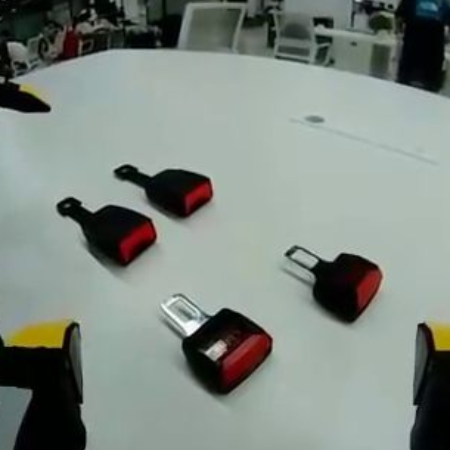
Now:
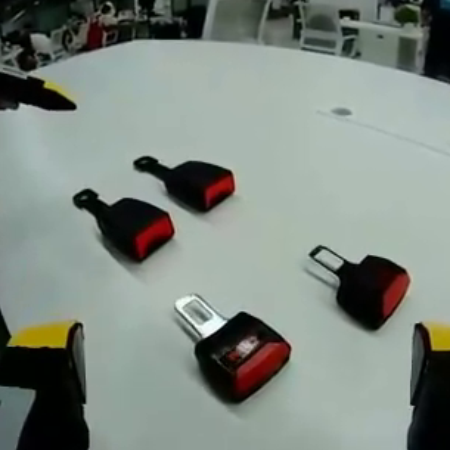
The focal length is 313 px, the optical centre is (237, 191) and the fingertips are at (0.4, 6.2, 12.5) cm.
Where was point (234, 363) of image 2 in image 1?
[220, 356]
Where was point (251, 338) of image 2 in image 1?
[235, 332]
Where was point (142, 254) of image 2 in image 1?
[127, 258]
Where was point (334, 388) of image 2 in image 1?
[315, 377]
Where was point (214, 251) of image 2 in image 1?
[195, 254]
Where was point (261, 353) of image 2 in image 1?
[245, 346]
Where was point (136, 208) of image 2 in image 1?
[119, 215]
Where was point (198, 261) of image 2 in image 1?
[180, 264]
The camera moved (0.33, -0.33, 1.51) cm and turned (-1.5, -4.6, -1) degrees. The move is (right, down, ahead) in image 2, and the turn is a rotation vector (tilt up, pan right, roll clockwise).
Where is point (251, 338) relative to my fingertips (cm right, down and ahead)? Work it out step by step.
Same point in image 1: (235, 332)
Lens distortion: too large to triangulate
Depth by eye ~ 17.8 cm
Right of the camera ~ 0.8 cm
Down from the camera ~ 9.1 cm
Offset = (right, down, depth) - fingertips = (0.8, 9.1, 17.8) - (0.4, 6.2, 12.5) = (0.4, 2.9, 5.3) cm
Between the fingers? no
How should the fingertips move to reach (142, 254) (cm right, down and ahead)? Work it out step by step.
Same point in image 1: (127, 258)
Lens distortion: too large to triangulate
Depth by eye ~ 26.4 cm
Right of the camera ~ -8.5 cm
Down from the camera ~ 5.6 cm
Offset = (right, down, depth) - fingertips = (-8.5, 5.6, 26.4) - (0.4, 6.2, 12.5) = (-8.9, -0.6, 13.9) cm
Between the fingers? no
